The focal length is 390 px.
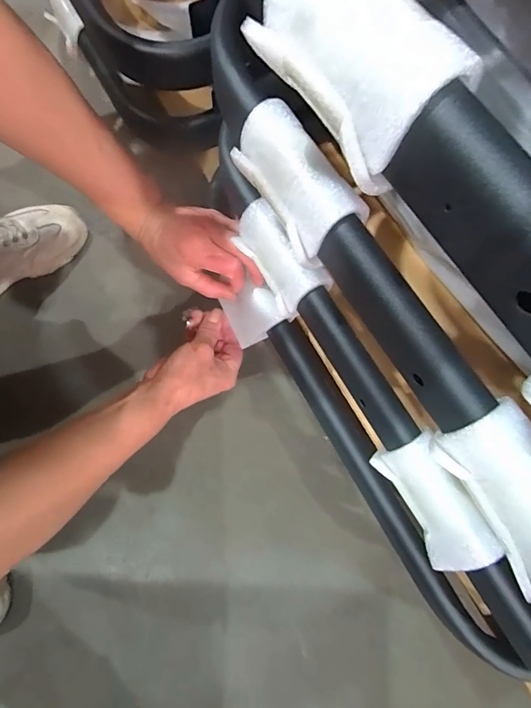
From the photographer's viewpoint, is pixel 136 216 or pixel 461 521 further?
pixel 136 216

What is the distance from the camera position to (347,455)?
0.34 metres

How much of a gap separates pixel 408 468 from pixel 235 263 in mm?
207

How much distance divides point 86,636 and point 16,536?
0.829 feet

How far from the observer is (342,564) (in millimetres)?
441

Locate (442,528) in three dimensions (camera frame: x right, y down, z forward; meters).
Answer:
(0.110, 0.109, 0.241)

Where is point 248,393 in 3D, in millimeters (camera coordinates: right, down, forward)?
(-22, 51, 496)

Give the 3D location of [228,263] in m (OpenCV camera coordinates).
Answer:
(-0.032, -0.076, 0.329)

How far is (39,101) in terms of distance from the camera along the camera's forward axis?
0.27 meters

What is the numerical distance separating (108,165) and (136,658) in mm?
484

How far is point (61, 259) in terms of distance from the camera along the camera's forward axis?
1.698 feet

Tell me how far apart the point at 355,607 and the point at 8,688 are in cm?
38.0

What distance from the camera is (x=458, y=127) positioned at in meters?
0.12

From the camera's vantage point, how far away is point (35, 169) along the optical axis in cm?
57.1

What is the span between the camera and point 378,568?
17.26 inches

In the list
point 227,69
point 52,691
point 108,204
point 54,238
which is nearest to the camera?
point 227,69

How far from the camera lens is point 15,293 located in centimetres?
51.3

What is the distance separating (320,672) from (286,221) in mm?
457

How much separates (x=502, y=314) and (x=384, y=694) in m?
0.46

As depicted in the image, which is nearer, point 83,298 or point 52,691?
point 52,691

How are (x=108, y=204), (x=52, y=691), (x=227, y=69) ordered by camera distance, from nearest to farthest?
(x=227, y=69), (x=108, y=204), (x=52, y=691)

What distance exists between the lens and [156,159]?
0.43m

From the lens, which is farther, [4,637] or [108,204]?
[4,637]
